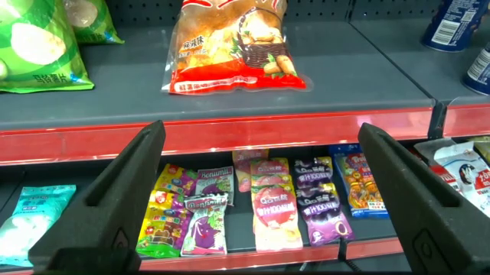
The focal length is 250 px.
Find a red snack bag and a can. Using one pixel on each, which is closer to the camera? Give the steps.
Red snack bag: pixel (228, 53), depth: about 31.2 cm
Can: pixel (453, 26), depth: about 40.2 cm
Compare the depths: 31.2 < 40.2
Closer to the camera: red snack bag
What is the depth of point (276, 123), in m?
0.300
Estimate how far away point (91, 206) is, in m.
0.077
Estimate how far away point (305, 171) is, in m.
0.739
